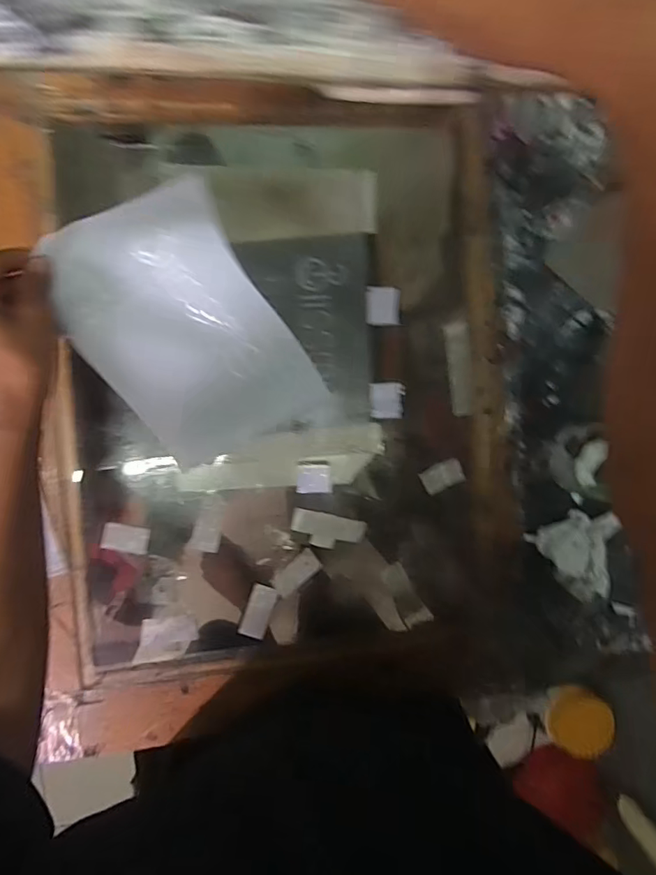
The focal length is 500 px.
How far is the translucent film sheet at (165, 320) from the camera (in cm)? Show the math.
Opposite edges: (109, 208), (248, 442)
Actual span ≈ 24.9 cm
Span in the image = √((248 − 109)² + (442 − 208)²) = 272 px
Distance from the camera = focal length × actual span / span in the image = 500 × 24.9 / 272 = 45.8 cm
